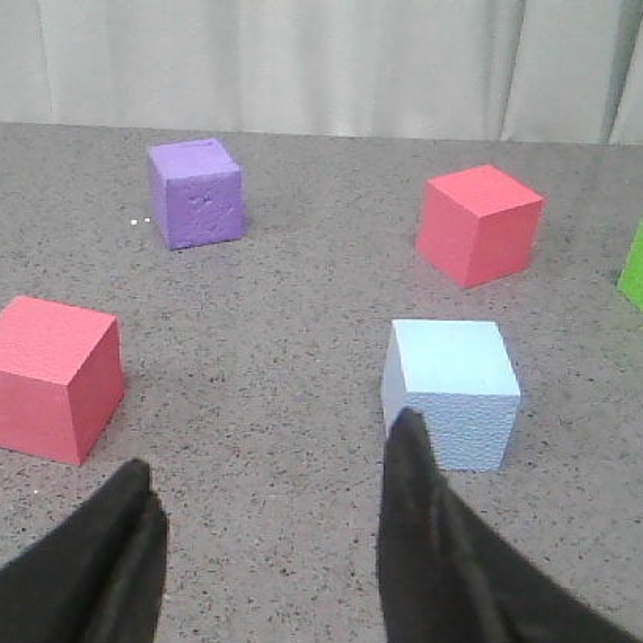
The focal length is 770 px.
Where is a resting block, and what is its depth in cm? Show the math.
Pixel: (43, 370)
Edges: (24, 451), (58, 304)
Size in pixels = √((58 - 24)² + (451 - 304)²) = 151 px
Real size ≈ 8.3 cm
Depth = focal length · real size / size in pixels = 770 · 8.3 / 151 = 42.3 cm
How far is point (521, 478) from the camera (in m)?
0.428
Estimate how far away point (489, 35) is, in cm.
71.2
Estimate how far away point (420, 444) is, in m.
0.117
